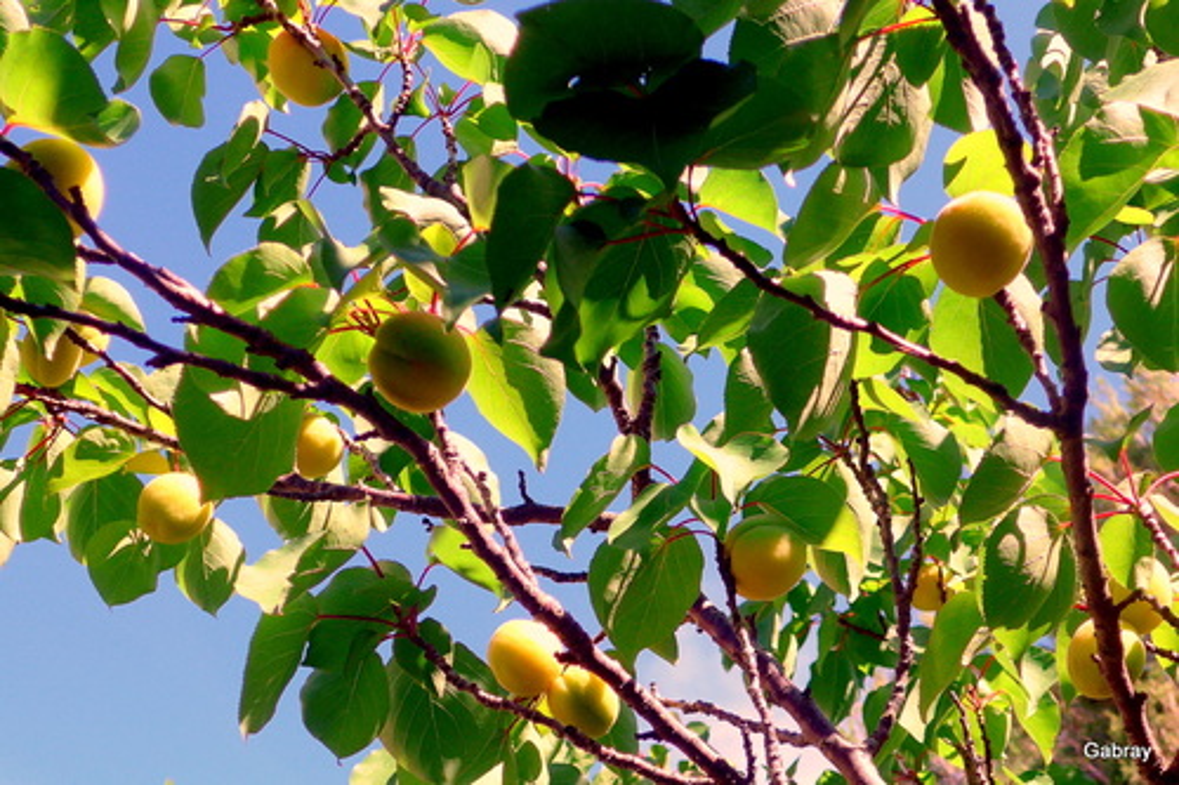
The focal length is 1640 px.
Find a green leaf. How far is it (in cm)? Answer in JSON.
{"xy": [805, 352], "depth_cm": 68.0}
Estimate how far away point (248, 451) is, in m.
0.73
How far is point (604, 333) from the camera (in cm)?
65.7
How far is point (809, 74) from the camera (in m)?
0.62
